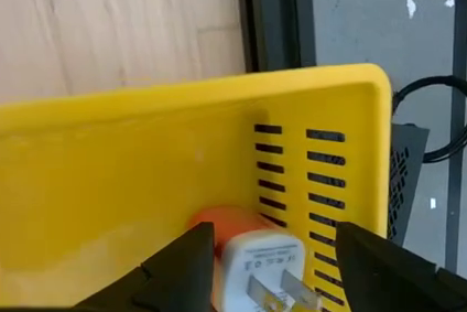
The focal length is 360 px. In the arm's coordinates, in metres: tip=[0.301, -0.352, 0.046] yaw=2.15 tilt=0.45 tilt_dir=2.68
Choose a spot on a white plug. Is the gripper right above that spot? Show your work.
White plug: at (256, 272)
Going straight down, the gripper lands at: (267, 231)
Offset right in the image: about -0.005 m
Offset up in the image: about -0.013 m
Image right, in the arm's axes = (cos(yaw), sin(yaw)) = (cos(2.15), sin(2.15)) = (-0.547, 0.837)
Image up, in the arm's axes = (-sin(yaw), cos(yaw)) = (-0.837, -0.547)
Move = offset right * image right + offset up * image up = -0.005 * (-0.547, 0.837) + (-0.013) * (-0.837, -0.547) = (0.014, 0.003) m
Goal = tip + move = (0.301, -0.352) + (0.014, 0.003) = (0.315, -0.349) m
Distance to move = sqrt(0.014^2 + 0.003^2) = 0.014 m
Lined up (within 0.02 m)? 0.014 < 0.02, so yes
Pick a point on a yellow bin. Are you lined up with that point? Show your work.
Yellow bin: at (107, 184)
Going straight down, the gripper lands at: (267, 231)
Offset right in the image: about -0.046 m
Offset up in the image: about 0.013 m
Image right, in the arm's axes = (cos(yaw), sin(yaw)) = (cos(2.15), sin(2.15)) = (-0.547, 0.837)
Image up, in the arm's axes = (-sin(yaw), cos(yaw)) = (-0.837, -0.547)
Move = offset right * image right + offset up * image up = -0.046 * (-0.547, 0.837) + 0.013 * (-0.837, -0.547) = (0.014, -0.046) m
Goal = tip + move = (0.301, -0.352) + (0.014, -0.046) = (0.315, -0.398) m
Distance to move = sqrt(0.014^2 + (-0.046)^2) = 0.048 m
Lined up (within 0.02 m)? 0.048 >= 0.02, so no
